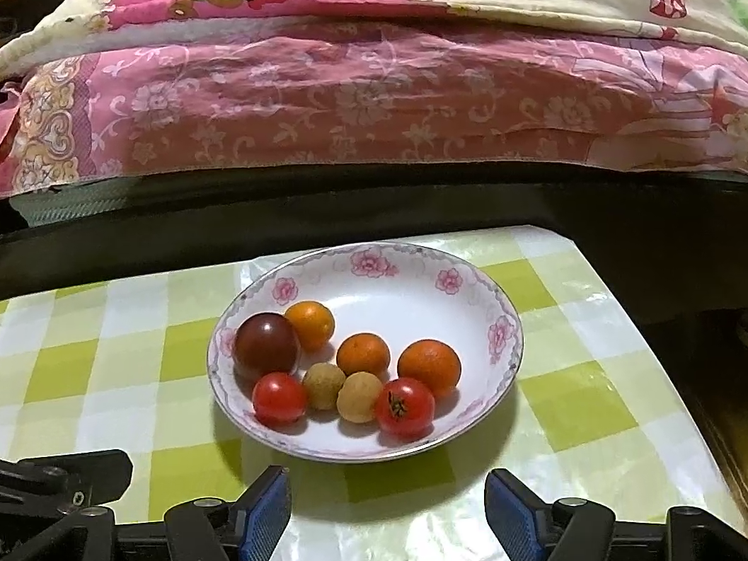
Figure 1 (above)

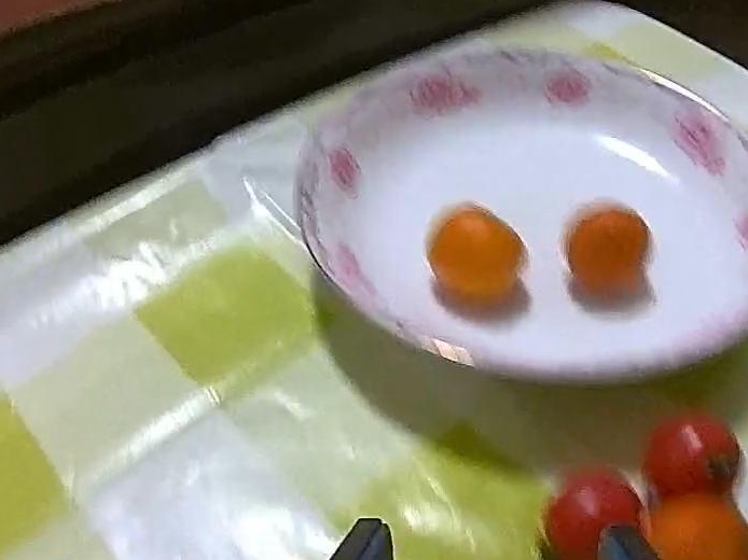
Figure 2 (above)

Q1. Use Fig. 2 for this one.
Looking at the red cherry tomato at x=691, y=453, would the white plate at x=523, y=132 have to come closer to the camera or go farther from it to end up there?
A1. Closer

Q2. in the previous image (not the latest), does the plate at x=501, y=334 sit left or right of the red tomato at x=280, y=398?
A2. Right

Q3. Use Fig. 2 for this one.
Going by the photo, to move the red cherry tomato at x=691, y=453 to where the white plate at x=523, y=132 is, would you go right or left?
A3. Left

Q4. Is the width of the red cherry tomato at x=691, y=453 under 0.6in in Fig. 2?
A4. No

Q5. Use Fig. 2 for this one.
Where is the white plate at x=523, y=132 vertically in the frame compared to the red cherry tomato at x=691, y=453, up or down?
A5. Up

